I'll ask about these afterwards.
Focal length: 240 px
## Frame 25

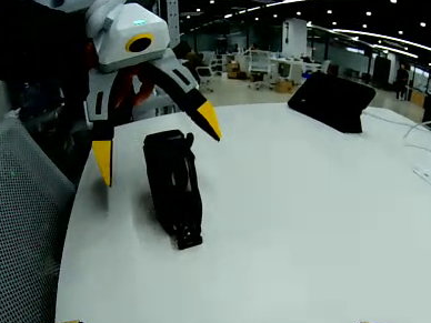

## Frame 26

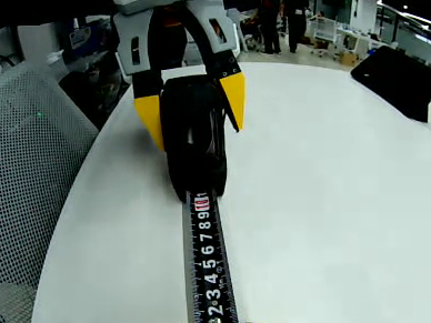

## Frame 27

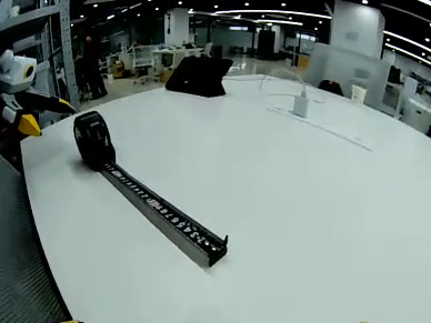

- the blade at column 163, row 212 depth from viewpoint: 249 mm
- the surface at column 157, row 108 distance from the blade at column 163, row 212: 413 mm
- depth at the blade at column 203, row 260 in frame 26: 134 mm
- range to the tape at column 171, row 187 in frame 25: 210 mm
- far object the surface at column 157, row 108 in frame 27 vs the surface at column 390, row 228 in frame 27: the surface at column 157, row 108 in frame 27
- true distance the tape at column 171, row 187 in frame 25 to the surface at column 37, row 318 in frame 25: 193 mm
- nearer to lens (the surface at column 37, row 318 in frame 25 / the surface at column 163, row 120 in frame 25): the surface at column 37, row 318 in frame 25
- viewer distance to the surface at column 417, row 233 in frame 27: 235 mm
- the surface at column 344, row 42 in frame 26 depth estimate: 3300 mm
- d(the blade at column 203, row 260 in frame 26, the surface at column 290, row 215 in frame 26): 79 mm
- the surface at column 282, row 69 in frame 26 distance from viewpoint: 487 mm
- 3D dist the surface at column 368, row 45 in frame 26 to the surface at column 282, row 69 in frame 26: 4217 mm
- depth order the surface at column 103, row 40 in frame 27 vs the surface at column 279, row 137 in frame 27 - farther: the surface at column 103, row 40 in frame 27
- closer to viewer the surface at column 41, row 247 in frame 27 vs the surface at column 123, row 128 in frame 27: the surface at column 41, row 247 in frame 27
